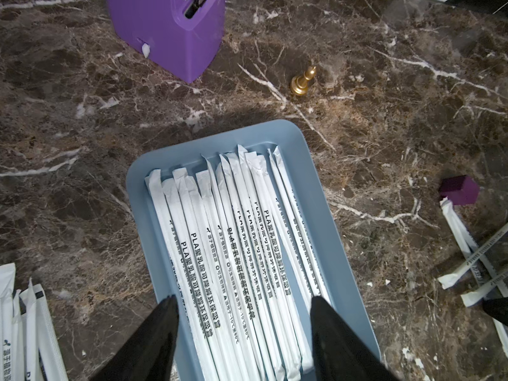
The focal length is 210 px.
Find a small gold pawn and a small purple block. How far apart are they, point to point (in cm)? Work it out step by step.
Small gold pawn: pixel (300, 80), depth ≈ 28.2 cm
Small purple block: pixel (459, 188), depth ≈ 30.5 cm
Difference across the image ≈ 27.1 cm
Depth difference = 30.5 − 28.2 = 2.3 cm
Straight-line distance = √(difference across the image² + depth difference²) = √(27.1² + 2.3²) = 27.2 cm
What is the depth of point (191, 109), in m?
0.255
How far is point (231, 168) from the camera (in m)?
0.243
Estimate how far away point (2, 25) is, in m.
0.220
